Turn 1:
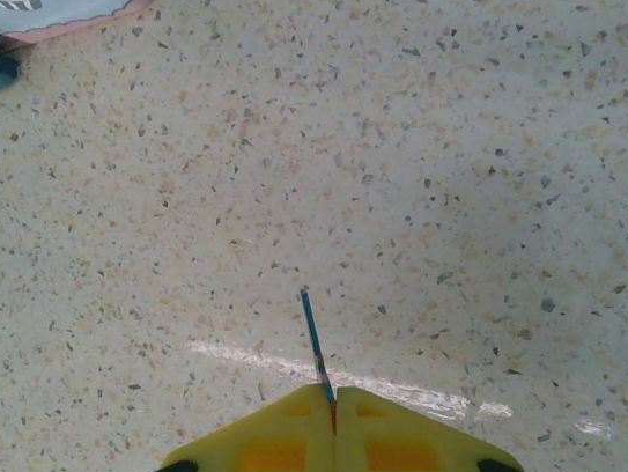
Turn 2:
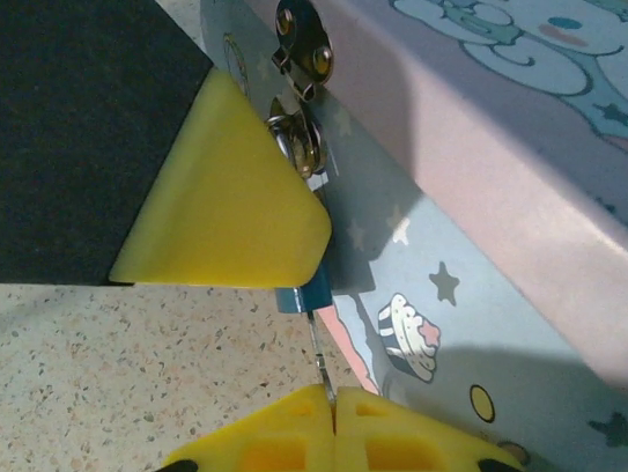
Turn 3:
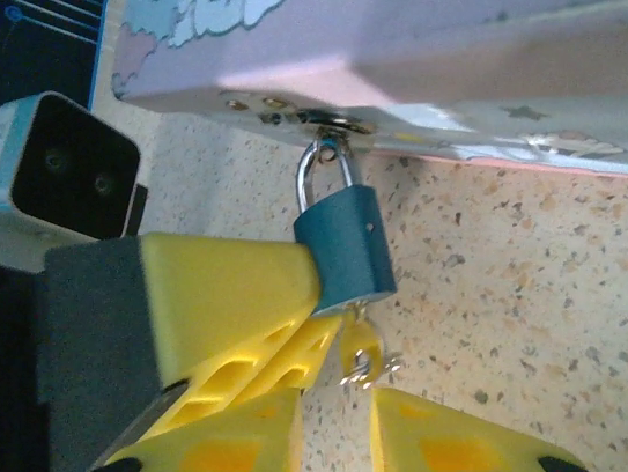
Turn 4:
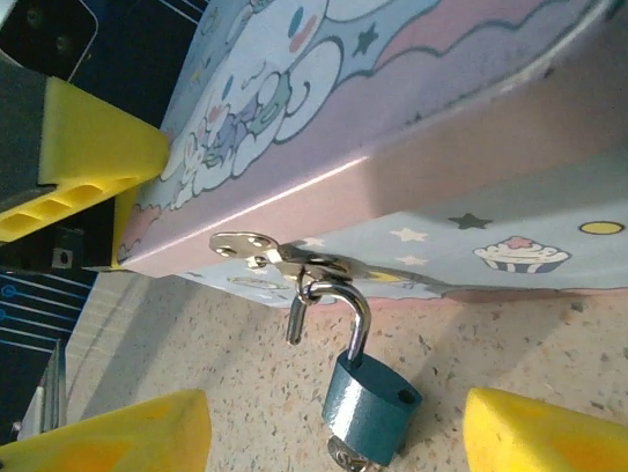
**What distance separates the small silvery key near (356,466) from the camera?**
roughly 13.1 cm

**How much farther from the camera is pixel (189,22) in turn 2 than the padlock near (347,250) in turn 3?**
22.5 cm

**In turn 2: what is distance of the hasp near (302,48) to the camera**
roughly 8.0 cm

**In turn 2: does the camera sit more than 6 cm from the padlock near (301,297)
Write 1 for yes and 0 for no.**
1

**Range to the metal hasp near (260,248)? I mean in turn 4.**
roughly 10.4 cm

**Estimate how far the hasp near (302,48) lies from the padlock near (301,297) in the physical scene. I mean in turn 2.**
roughly 4.8 cm

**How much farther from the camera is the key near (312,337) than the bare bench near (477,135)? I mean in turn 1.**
roughly 2.1 cm

